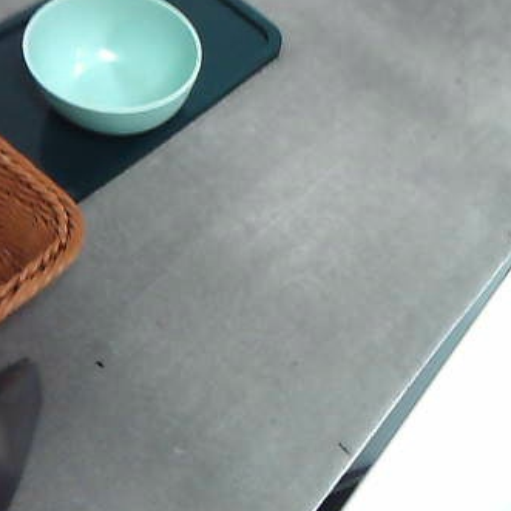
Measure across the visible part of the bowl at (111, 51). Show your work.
Real span ≈ 12.0 cm
Edges: (25, 60), (201, 60)
Span in the image = 201 − 25 = 176 px
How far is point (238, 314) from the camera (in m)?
0.462
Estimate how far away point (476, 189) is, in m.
0.561
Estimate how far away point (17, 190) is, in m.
0.422
